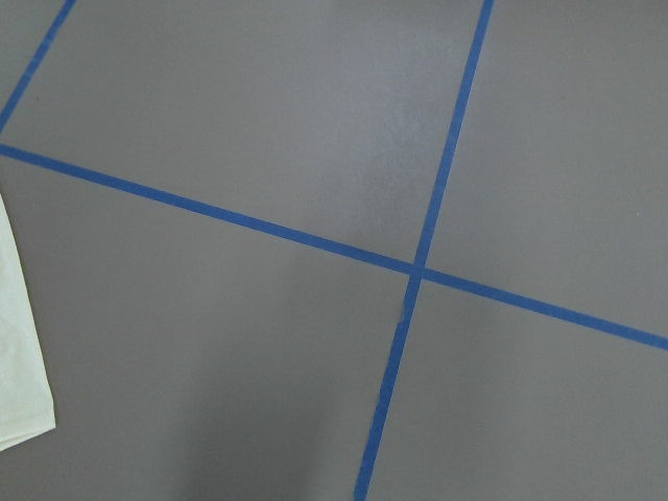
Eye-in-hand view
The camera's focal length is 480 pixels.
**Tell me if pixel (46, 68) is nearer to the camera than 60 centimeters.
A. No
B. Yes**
B. Yes

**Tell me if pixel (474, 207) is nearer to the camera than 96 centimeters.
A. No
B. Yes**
B. Yes

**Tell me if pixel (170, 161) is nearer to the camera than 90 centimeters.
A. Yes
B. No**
A. Yes

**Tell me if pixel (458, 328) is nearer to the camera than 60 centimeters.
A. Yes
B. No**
A. Yes

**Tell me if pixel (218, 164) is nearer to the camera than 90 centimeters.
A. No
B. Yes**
B. Yes

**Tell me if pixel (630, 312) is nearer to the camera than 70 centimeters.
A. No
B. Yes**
B. Yes

